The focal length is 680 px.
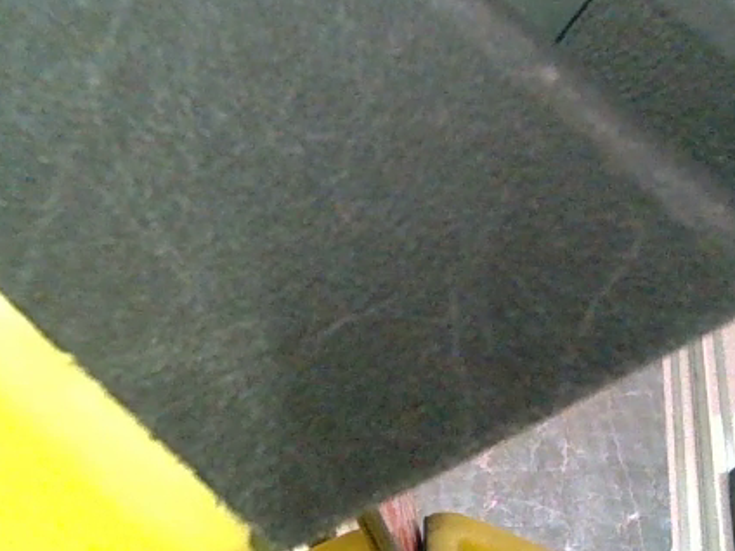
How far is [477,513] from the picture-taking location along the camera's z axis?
1.373 ft

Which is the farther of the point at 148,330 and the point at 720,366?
the point at 720,366

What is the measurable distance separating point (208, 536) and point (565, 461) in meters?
0.45

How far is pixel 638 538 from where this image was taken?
425 millimetres

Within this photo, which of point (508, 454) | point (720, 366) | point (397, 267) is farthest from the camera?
point (720, 366)

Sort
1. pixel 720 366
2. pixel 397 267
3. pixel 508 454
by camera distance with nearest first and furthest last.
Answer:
1. pixel 397 267
2. pixel 508 454
3. pixel 720 366

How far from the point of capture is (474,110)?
0.04 meters

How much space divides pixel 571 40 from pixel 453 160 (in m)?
0.01

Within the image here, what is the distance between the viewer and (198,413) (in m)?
0.04

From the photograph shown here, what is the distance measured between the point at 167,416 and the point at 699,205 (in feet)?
0.11

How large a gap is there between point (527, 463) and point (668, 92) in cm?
43.5

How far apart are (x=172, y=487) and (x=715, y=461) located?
0.53 meters

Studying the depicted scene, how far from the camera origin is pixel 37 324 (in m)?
0.04

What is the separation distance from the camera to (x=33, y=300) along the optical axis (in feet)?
0.14

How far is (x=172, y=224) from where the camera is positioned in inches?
1.57

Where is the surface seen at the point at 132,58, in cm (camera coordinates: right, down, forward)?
(-1.4, -1.3, 4.1)

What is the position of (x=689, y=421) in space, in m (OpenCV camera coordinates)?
(0.244, 0.111, 0.497)

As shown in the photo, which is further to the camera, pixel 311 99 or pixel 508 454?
pixel 508 454

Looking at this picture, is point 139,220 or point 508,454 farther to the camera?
point 508,454

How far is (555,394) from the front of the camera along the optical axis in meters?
0.04

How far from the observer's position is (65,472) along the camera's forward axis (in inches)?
1.67

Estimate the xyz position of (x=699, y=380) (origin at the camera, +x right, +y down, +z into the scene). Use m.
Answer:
(0.266, 0.084, 0.525)
